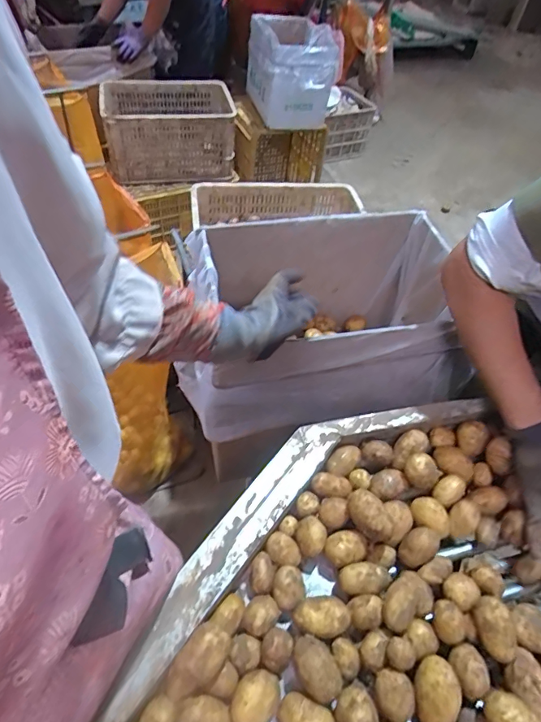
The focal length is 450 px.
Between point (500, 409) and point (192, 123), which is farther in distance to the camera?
point (192, 123)

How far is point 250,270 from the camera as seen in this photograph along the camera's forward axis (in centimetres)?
87.5

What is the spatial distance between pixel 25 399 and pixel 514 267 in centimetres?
50.2

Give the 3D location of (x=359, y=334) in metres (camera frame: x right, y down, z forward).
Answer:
(0.120, -0.036, 0.609)

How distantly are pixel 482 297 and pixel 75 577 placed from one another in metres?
0.492

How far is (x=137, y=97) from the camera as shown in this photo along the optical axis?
1977 mm

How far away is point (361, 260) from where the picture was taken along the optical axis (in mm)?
893

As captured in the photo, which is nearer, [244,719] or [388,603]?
[244,719]

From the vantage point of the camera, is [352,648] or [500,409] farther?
[500,409]

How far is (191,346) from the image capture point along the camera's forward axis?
1.533ft

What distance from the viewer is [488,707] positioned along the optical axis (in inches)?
16.63

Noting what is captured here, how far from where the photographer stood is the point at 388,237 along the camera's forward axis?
84.1cm

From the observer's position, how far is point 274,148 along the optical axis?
2.332 m

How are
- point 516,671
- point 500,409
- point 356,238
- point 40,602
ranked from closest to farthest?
point 40,602, point 516,671, point 500,409, point 356,238

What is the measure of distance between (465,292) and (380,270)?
14.83 inches

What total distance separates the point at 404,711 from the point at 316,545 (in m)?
0.166

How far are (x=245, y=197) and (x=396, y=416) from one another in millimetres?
1017

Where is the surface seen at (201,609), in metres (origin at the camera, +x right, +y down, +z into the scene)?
(-0.069, 0.251, 0.456)

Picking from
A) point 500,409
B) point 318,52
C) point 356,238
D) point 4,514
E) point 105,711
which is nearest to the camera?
point 4,514

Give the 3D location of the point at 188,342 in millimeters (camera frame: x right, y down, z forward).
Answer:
(-85, -19, 463)

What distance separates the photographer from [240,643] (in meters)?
0.459

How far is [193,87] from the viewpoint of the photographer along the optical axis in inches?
77.55

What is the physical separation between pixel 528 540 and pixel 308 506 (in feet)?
0.849
